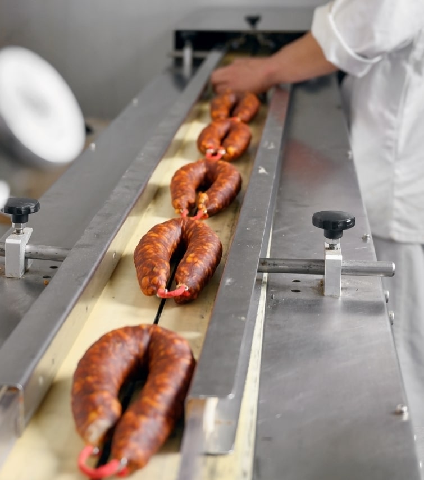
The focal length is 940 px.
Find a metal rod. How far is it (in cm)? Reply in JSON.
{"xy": [319, 266], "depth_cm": 121.0}
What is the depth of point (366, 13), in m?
1.804
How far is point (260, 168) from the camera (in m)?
1.505
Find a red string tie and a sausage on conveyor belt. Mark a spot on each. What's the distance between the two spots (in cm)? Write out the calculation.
Red string tie: at (172, 292), depth ~ 116.0 cm
Sausage on conveyor belt: at (147, 403), depth ~ 96.8 cm
Gap across the image ~ 10.5 cm
Depth gap = 116.0 - 96.8 = 19.2 cm
Straight-line distance = sqrt(gap across the image**2 + depth gap**2) = sqrt(10.5**2 + 19.2**2) = 21.9 cm
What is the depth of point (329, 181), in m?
1.586
